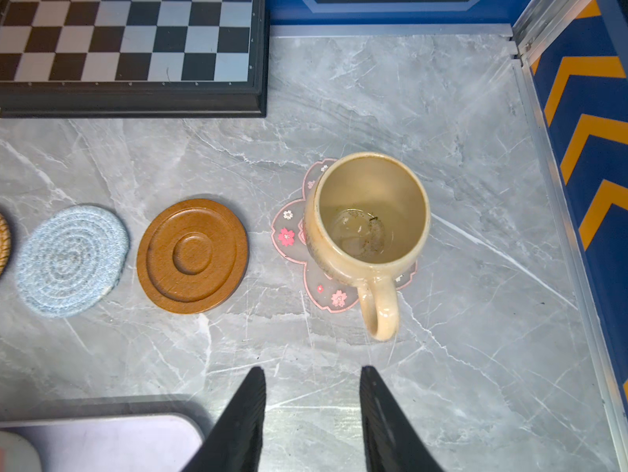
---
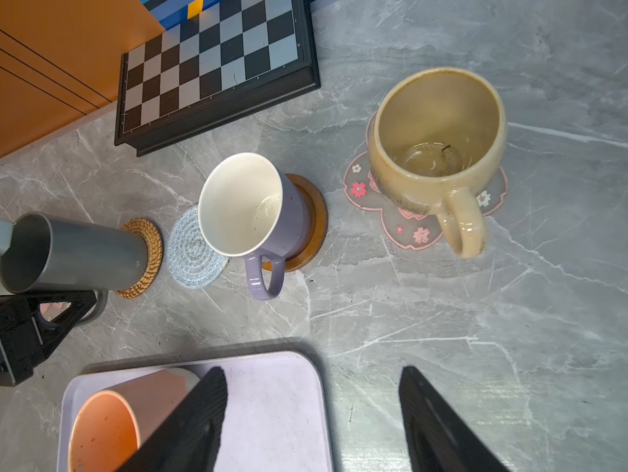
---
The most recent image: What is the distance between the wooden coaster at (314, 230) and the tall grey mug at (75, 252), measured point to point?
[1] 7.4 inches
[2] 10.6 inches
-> 2
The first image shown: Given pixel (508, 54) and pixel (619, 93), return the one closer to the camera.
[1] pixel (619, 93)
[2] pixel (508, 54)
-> 1
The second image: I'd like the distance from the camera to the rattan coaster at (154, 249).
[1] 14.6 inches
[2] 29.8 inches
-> 1
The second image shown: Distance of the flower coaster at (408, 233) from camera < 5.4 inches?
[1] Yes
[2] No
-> 2
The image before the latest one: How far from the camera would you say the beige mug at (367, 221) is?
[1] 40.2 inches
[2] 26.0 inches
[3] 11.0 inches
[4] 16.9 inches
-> 3
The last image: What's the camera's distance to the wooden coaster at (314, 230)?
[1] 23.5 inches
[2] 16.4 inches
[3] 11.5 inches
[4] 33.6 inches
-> 3
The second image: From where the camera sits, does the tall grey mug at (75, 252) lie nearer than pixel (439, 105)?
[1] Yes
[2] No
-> 2
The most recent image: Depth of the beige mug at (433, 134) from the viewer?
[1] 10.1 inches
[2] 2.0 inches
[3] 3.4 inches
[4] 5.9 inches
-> 1
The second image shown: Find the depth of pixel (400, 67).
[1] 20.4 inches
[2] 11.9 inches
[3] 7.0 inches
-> 2
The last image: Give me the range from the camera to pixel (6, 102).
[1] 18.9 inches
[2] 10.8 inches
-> 1
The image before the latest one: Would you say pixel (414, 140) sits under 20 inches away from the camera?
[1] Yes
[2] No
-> 1
